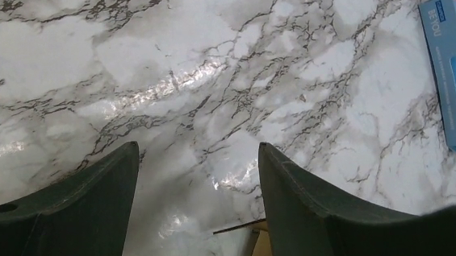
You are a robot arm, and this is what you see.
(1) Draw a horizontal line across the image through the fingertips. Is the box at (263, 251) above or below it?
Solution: The box at (263, 251) appears below the fingertips in the image.
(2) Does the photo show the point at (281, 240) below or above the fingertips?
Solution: The point at (281, 240) appears below the fingertips in the photo.
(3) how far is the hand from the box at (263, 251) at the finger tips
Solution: Straight-line range from the fingertips to the box at (263, 251): 10 centimetres.
